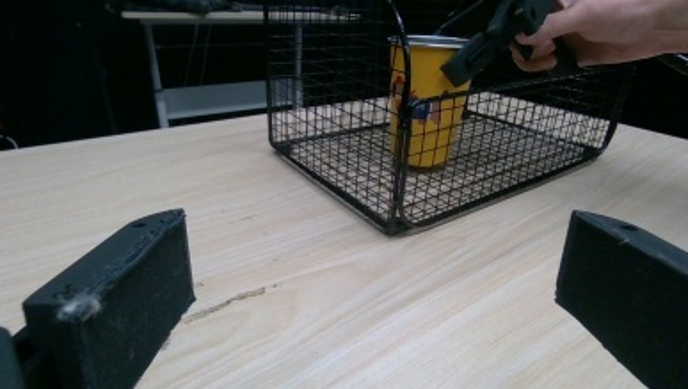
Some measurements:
Measured from the camera, the closer of the spot at pixel (443, 70) and the spot at pixel (292, 382) is the spot at pixel (292, 382).
Between the spot at pixel (160, 32) and the spot at pixel (125, 196), the nearer to the camera turns out to be the spot at pixel (125, 196).
The estimated depth of the spot at pixel (246, 64) from the camera is eighty-two inches.
The Euclidean distance from the spot at pixel (125, 196) to the spot at pixel (443, 70) measures eleven inches.
Straight-line distance, the spot at pixel (246, 64) to the spot at pixel (479, 230): eighty inches.
The spot at pixel (395, 210) lies at roughly eleven inches from the camera.
The estimated depth of the spot at pixel (479, 230) from the camera is twelve inches.
